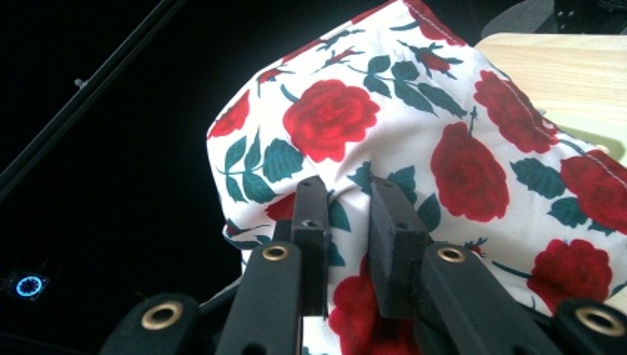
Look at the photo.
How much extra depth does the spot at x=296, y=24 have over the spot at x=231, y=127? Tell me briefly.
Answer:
Estimated 79.0 cm.
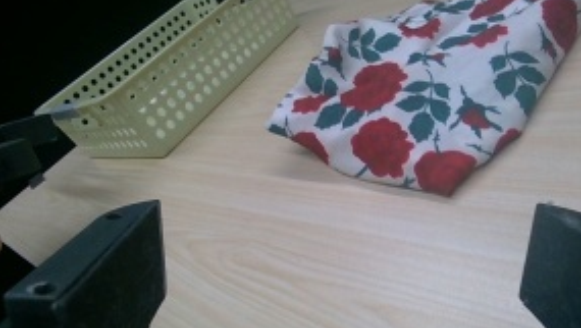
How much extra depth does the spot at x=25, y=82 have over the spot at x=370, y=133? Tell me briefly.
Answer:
Estimated 86.4 cm.
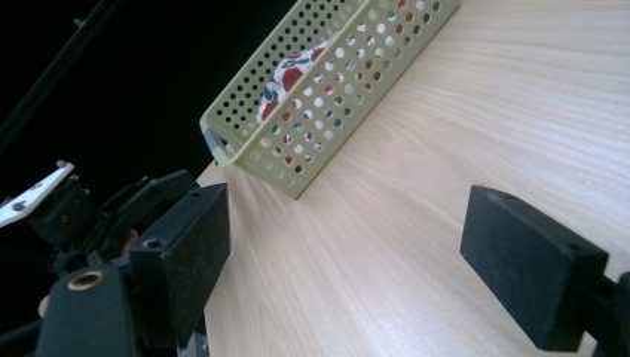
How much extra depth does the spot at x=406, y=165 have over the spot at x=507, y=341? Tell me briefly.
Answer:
Estimated 10.8 cm.
